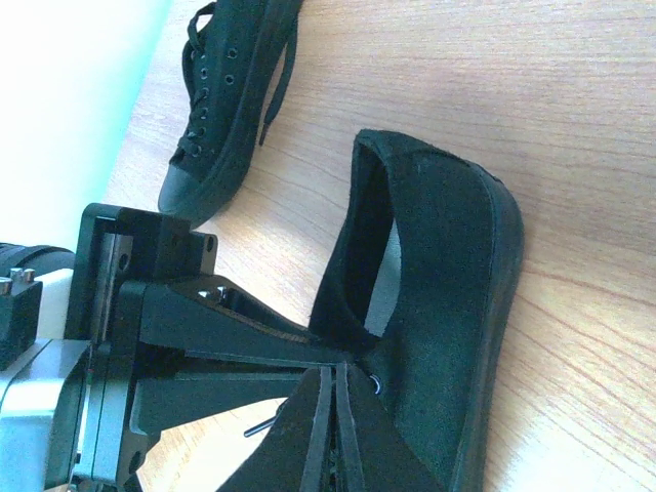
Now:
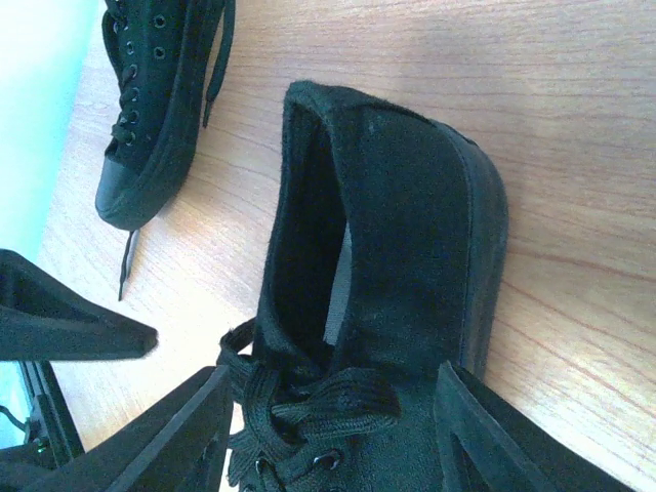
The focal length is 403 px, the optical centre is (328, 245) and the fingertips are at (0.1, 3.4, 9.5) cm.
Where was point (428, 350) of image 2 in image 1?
[455, 340]
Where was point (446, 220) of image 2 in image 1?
[474, 240]
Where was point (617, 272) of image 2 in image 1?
[609, 292]
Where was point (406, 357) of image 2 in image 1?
[437, 344]
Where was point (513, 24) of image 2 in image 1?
[538, 86]
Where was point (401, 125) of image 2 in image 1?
[442, 165]
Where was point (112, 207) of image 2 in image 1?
[174, 209]
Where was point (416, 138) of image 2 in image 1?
[454, 176]
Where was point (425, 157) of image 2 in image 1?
[461, 190]
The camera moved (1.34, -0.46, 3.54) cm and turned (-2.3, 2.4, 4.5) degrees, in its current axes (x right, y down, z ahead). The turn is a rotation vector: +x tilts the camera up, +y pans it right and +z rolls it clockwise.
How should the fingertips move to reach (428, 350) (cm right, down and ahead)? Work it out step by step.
Match in image 1: (455, 340)
Lens distortion: small
Without the rotation = (455, 340) rotated by (2.3, -2.4, -4.5) degrees = (442, 313)
Parallax in y = 313 - 350 = -37 px
Pixels from centre = 313 - 245 = 68 px
Depth = (focal length * move down - pixels from centre * move ahead) / parallax = (403 * (-0.46) - 68 * 3.54) / (-37) = (-185.38 - 240.72) / (-37) = -426.1 / (-37) = 11.5 cm
Right of the camera = (x - centre x) * depth / focal length = (428 - 328) * 11.5 / 403 = 2.9 cm
Down from the camera = (y - centre y) * depth / focal length = (350 - 245) * 11.5 / 403 = 3.0 cm
From the fingertips = (right, down, depth) - fingertips = (2.9, 3.0, 11.5) - (0.1, 3.4, 9.5) = (2.8, -0.4, 2.0) cm
Would the fingertips close on that exact spot? no
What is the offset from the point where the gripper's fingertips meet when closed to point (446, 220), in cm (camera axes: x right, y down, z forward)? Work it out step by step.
Match in image 1: (474, 240)
Lens distortion: small
Without the rotation = (474, 240) rotated by (2.3, -2.4, -4.5) degrees = (454, 213)
Parallax in x = 454 - 446 = 8 px, too small to triangulate
Depth ≈ 11.7 cm
Right of the camera = (x - centre x) * depth / focal length = (446 - 328) * 11.7 / 403 = 3.4 cm
Down from the camera = (y - centre y) * depth / focal length = (220 - 245) * 11.7 / 403 = -0.7 cm
From the fingertips = (right, down, depth) - fingertips = (3.4, -0.7, 11.7) - (0.1, 3.4, 9.5) = (3.3, -4.1, 2.2) cm
Would the fingertips close on that exact spot? no
